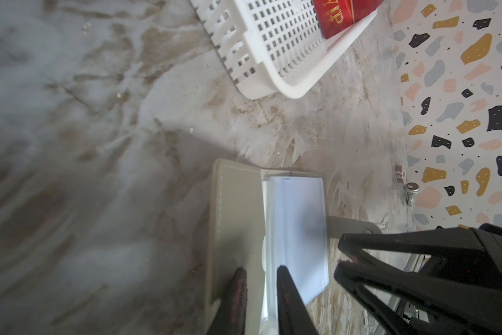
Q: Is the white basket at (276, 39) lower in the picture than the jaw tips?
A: no
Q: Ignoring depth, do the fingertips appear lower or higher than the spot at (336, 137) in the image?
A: lower
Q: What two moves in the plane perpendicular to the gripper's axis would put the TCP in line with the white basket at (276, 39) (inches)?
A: right: 0.5 inches, then up: 3.9 inches
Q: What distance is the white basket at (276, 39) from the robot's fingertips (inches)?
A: roughly 6.5 inches
